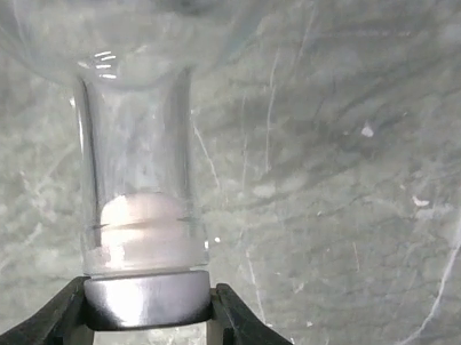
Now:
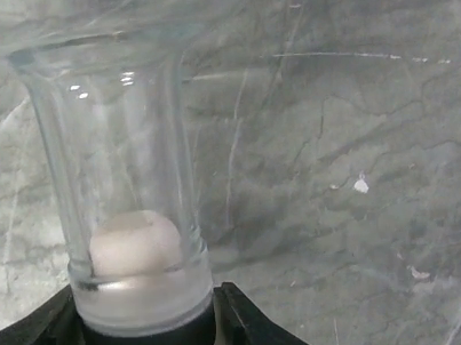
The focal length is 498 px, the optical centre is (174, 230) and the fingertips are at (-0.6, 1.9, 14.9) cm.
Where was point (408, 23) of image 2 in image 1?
[393, 9]
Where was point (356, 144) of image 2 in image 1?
[361, 99]
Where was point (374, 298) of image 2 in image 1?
[385, 224]
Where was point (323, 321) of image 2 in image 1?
[344, 244]
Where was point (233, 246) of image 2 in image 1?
[271, 183]
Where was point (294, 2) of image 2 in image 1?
[310, 1]
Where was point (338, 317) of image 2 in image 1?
[356, 240]
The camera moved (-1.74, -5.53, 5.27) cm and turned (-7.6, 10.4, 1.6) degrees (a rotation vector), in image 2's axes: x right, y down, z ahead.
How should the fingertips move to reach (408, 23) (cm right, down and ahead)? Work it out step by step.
Same point in image 1: (393, 9)
Lens distortion: small
Without the rotation = (393, 9) rotated by (7.6, -10.4, -1.6) degrees = (296, -64)
Disparity in x = 296 - 408 = -112 px
Pixels from centre = 296 - 174 = 122 px
Depth = (focal length * move right - pixels from centre * move ahead) / disparity = (498 * (-1.74) - 122 * 5.27) / (-112) = (-866.52 - 642.94) / (-112) = -1509.46 / (-112) = 13.5 cm
Right of the camera = (x - centre x) * depth / focal length = (408 - 174) * 13.5 / 498 = 6.3 cm
Down from the camera = (y - centre y) * depth / focal length = (23 - 230) * 13.5 / 498 = -5.6 cm
Offset = (right, down, depth) - fingertips = (6.3, -5.6, 13.5) - (-0.6, 1.9, 14.9) = (6.9, -7.5, -1.4) cm
Between the fingers? no
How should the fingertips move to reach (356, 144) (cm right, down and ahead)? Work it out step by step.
Same point in image 1: (361, 99)
Lens distortion: small
Without the rotation = (361, 99) rotated by (7.6, -10.4, -1.6) degrees = (265, 30)
Disparity in y = 30 - 144 = -114 px
Pixels from centre = 30 - 230 = -200 px
Depth = (focal length * move down - pixels from centre * move ahead) / disparity = (498 * (-5.53) - (-200) * 5.27) / (-114) = (-2753.94 - (-1054)) / (-114) = -1699.94 / (-114) = 14.9 cm
Right of the camera = (x - centre x) * depth / focal length = (356 - 174) * 14.9 / 498 = 5.4 cm
Down from the camera = (y - centre y) * depth / focal length = (144 - 230) * 14.9 / 498 = -2.6 cm
Offset = (right, down, depth) - fingertips = (5.4, -2.6, 14.9) - (-0.6, 1.9, 14.9) = (6.0, -4.5, 0.0) cm
Between the fingers? no
